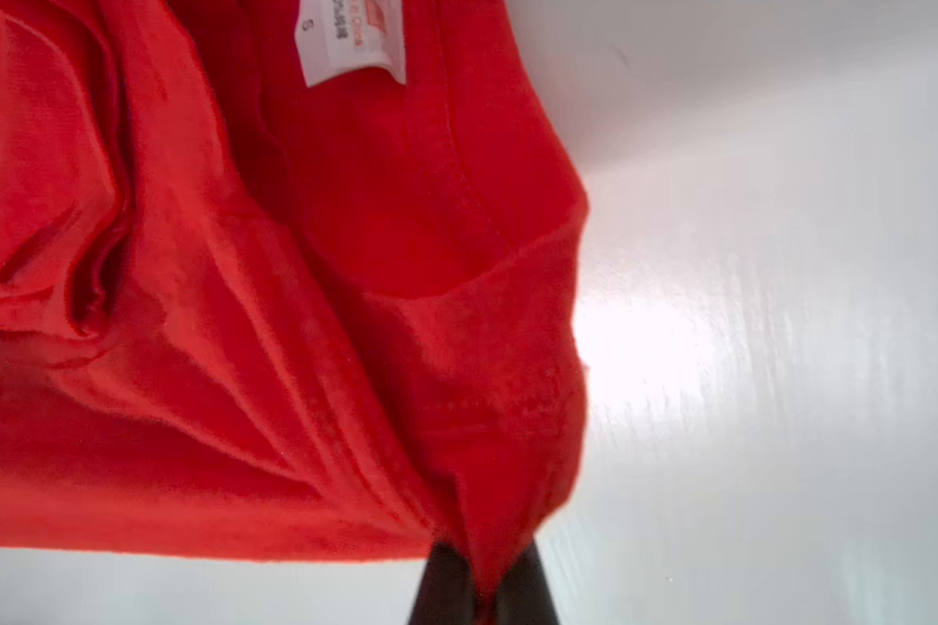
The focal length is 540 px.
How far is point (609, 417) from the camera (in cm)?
16.4
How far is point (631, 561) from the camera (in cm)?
18.3
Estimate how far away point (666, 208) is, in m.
0.134
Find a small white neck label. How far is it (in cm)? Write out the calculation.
Pixel: (351, 5)
Opposite edges: (297, 23), (402, 19)
Size in pixels = √((402 - 297)² + (23 - 19)²) = 105 px
Actual size ≈ 2.4 cm
Distance = focal length · actual size / size in pixels = 540 · 2.4 / 105 = 12.3 cm
